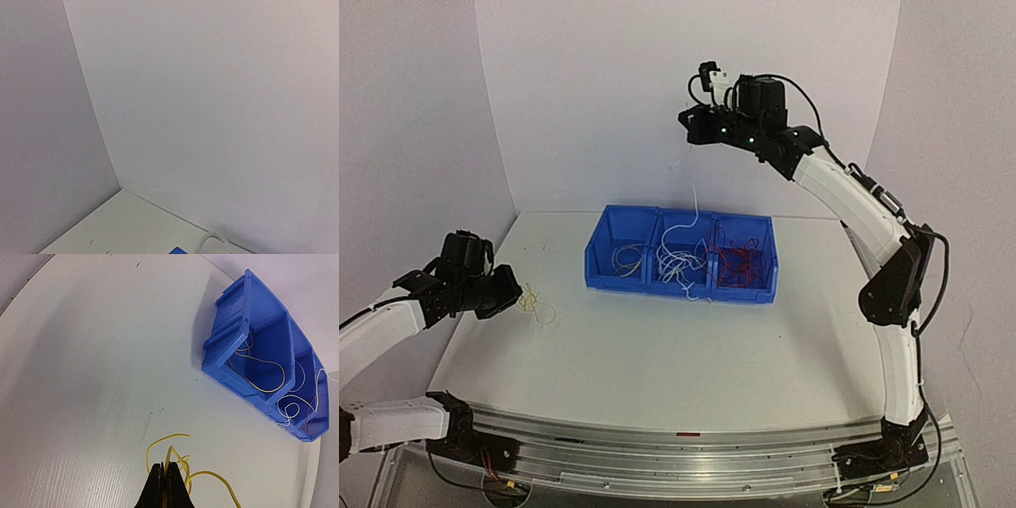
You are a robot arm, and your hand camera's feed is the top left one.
Can you tell me whether point (259, 36) or point (307, 24) is closer to the camera? Answer in a sentence. Comparing how far point (259, 36) and point (307, 24) are from the camera, the nearer is point (307, 24).
Can you tell me whether point (321, 47) or point (227, 74) is closer to the camera? Answer in a sentence. Comparing how far point (321, 47) and point (227, 74) are from the camera, the nearer is point (321, 47).
Can you tell me whether point (34, 74) or point (307, 17) is closer to the camera? Answer in a sentence. Comparing how far point (34, 74) and point (307, 17) are from the camera, the nearer is point (307, 17).
Give the 3D distance separating point (227, 74) and point (259, 36). Answer in a sentence. The segment joining point (227, 74) and point (259, 36) has a length of 8.1 centimeters.
